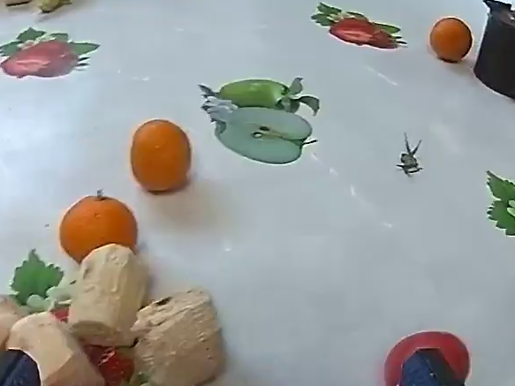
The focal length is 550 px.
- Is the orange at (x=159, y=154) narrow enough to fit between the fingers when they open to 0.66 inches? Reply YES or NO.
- NO
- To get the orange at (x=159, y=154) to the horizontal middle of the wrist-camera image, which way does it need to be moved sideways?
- Right
